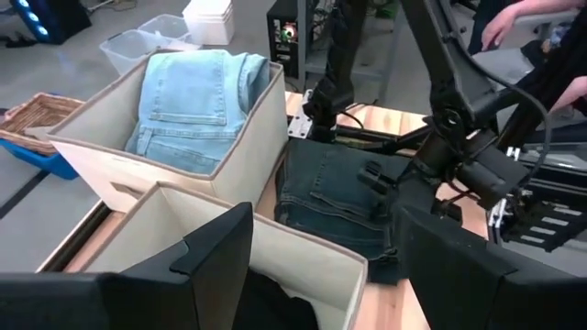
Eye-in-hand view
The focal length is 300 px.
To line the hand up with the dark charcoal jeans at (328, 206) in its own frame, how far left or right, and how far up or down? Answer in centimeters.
Right 4.7cm, down 19.1cm.
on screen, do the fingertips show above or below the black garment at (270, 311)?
Above.
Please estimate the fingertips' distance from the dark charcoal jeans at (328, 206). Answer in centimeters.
42.6cm.
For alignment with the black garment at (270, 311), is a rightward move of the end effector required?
No.
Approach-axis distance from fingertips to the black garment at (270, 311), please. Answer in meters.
0.248m.
